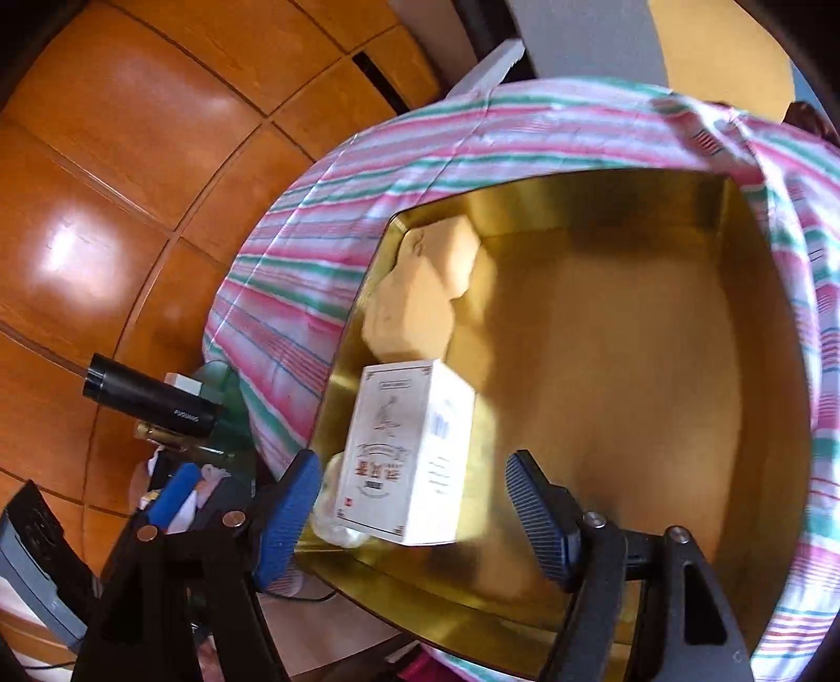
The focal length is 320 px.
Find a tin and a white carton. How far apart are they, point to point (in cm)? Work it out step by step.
Tin: at (630, 368), depth: about 15.7 cm
White carton: at (410, 457), depth: about 15.2 cm
Difference across the image: about 13.5 cm
Depth difference = 15.7 - 15.2 = 0.5 cm
Total distance = sqrt(difference across the image^2 + depth difference^2) = sqrt(13.5^2 + 0.5^2) = 13.5 cm
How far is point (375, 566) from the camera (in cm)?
19.2
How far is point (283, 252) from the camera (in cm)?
47.5
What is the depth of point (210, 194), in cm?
57.9
